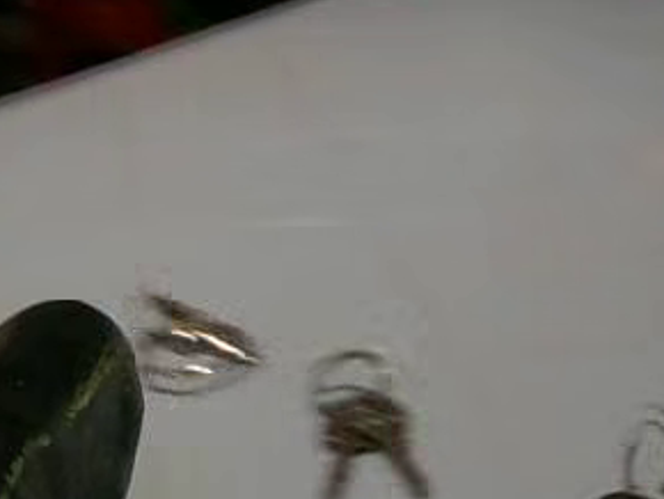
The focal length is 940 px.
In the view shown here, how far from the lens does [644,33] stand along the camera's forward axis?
84.5cm

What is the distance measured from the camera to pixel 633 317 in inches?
14.44

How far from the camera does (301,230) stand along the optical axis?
448 millimetres

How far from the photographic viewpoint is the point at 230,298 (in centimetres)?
39.2

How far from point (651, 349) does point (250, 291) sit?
163 mm

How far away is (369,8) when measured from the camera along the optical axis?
885 mm

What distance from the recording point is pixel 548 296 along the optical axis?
38.4 centimetres

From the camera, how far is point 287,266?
1.361 ft

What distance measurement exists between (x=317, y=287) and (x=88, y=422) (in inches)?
12.22

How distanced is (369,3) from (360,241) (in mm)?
512

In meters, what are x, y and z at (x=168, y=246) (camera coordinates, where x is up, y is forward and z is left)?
(0.001, 0.438, 0.074)

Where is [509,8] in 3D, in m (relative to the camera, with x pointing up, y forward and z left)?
(0.221, 0.883, -0.166)

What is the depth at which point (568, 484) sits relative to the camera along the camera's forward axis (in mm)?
283

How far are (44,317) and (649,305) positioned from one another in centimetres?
32.0

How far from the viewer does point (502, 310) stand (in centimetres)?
37.6

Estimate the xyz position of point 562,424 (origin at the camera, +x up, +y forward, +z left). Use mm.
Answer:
(-59, 308, -78)
